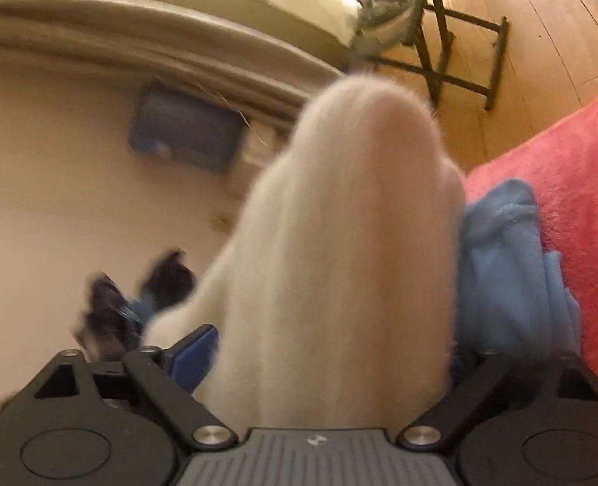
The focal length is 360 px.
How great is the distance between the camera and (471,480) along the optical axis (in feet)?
0.138

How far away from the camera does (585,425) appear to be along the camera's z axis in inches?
1.82

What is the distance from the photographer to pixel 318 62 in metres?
1.213

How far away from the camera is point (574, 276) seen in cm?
10.7

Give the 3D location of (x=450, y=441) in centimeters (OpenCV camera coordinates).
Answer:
(2.7, 3.6, 5.3)

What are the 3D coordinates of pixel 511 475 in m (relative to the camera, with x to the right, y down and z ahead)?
(0.034, 0.037, 0.041)

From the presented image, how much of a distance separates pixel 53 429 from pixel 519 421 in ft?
0.289

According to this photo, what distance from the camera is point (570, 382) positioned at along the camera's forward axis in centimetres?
6.3

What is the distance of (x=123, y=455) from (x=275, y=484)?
1.01 inches

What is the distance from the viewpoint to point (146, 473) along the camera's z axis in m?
0.043

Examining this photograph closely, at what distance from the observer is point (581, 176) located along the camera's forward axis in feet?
0.371

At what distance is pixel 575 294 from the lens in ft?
0.345

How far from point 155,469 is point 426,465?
1.69 inches

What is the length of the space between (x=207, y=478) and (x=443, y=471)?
0.037 m

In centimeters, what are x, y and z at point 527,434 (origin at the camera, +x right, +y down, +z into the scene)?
(4.0, 3.4, 4.7)

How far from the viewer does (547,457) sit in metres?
0.043
